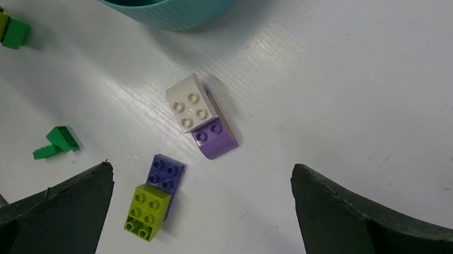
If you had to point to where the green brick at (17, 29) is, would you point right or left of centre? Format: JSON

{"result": "left"}

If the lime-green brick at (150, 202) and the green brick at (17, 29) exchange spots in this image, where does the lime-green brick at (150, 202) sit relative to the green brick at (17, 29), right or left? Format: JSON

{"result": "left"}

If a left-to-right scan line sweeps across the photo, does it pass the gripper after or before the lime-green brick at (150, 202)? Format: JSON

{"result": "after"}

